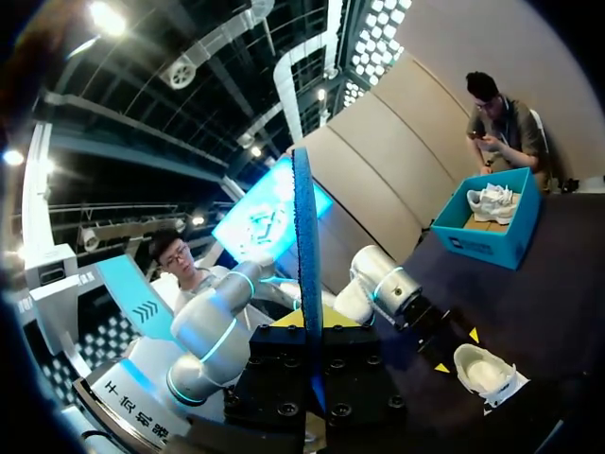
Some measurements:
please estimate depth for the spot at pixel [401, 215] About 217 centimetres.
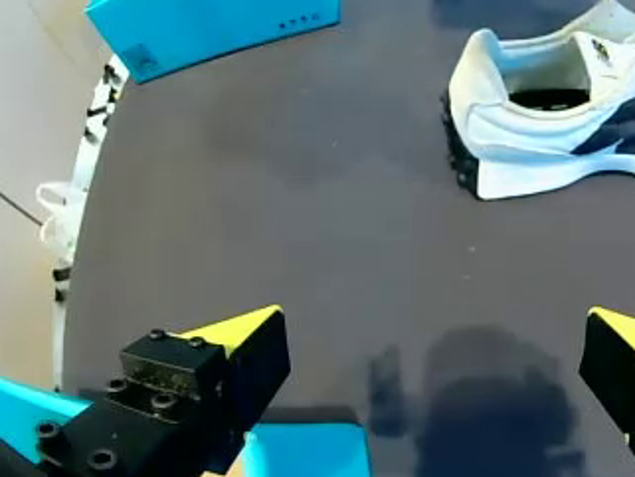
please estimate depth for the spot at pixel [319, 388] About 29 centimetres.
